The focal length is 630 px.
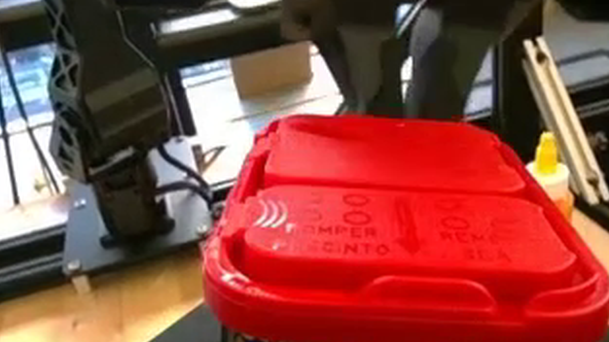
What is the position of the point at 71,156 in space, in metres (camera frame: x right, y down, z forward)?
(-0.179, -0.011, 0.487)

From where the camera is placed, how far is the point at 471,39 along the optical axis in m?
0.167

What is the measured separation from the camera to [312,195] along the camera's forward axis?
0.082 metres

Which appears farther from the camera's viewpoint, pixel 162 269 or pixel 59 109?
pixel 162 269

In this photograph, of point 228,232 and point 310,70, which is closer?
point 228,232

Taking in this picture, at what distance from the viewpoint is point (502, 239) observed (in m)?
0.074

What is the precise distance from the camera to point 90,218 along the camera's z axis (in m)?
0.569

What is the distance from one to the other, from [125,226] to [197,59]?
0.477 metres

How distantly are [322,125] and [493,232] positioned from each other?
1.57 inches

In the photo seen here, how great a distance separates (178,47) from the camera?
36.84 inches

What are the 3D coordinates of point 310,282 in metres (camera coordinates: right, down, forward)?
(0.001, 0.012, 0.068)

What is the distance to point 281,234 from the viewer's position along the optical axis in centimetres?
7.2

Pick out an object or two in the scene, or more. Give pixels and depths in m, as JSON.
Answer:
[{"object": "red lid", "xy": [407, 218], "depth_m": 0.077}]

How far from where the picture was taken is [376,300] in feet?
0.218

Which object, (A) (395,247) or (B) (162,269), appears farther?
(B) (162,269)

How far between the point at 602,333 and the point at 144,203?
1.604 feet

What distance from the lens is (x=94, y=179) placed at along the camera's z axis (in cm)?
50.0

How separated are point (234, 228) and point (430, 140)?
0.135 ft
